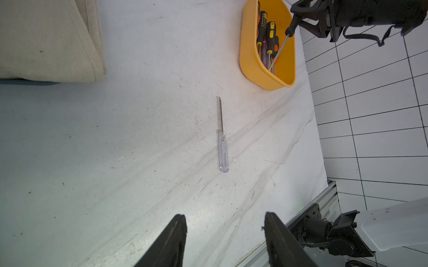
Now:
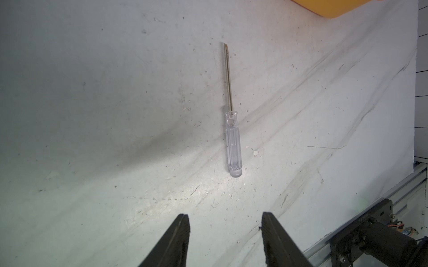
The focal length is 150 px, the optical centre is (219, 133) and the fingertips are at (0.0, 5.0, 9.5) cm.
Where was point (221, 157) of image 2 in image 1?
[216, 160]
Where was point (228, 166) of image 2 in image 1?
[220, 166]
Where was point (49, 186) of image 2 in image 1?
[118, 166]
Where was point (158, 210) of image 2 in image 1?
[177, 191]
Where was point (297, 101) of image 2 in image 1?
[256, 131]
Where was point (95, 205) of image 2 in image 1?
[141, 182]
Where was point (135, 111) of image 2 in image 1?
[171, 126]
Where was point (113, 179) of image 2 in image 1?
[154, 166]
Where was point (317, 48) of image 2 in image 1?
[264, 104]
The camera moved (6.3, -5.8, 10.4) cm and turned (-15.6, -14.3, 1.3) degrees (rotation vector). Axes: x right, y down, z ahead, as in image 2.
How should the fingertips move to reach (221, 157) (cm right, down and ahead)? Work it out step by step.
Same point in image 1: (216, 160)
Lens distortion: small
With the camera's turn undone = (216, 160) rotated by (15.6, 14.3, -1.3) degrees = (254, 118)
Parallax in y = 118 - 157 = -39 px
Pixels from centre = 118 - 133 = -15 px
Depth = (focal length * move down - pixels from centre * move ahead) / parallax = (150 * (-5.8) - (-15) * 10.4) / (-39) = (-870 - (-156)) / (-39) = -714 / (-39) = 18.3 cm
Right of the camera = (x - centre x) * depth / focal length = (221 - 219) * 18.3 / 150 = 0.2 cm
Down from the camera = (y - centre y) * depth / focal length = (157 - 133) * 18.3 / 150 = 2.9 cm
Offset = (right, down, depth) - fingertips = (0.2, 2.9, 18.3) - (0.0, 5.0, 9.5) = (0.2, -2.1, 8.8) cm
Between the fingers? no
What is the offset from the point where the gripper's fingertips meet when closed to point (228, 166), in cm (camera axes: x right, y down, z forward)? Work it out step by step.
Same point in image 1: (220, 166)
Lens distortion: small
With the camera's turn undone = (220, 166) rotated by (15.6, 14.3, -1.3) degrees = (258, 124)
Parallax in y = 124 - 166 = -42 px
Pixels from centre = 124 - 133 = -9 px
Depth = (focal length * move down - pixels from centre * move ahead) / parallax = (150 * (-5.8) - (-9) * 10.4) / (-42) = (-870 - (-93.6)) / (-42) = -776.4 / (-42) = 18.5 cm
Right of the camera: about 1.0 cm
Down from the camera: about 3.7 cm
Offset = (right, down, depth) - fingertips = (1.0, 3.7, 18.5) - (0.0, 5.0, 9.5) = (1.0, -1.3, 9.0) cm
Between the fingers? no
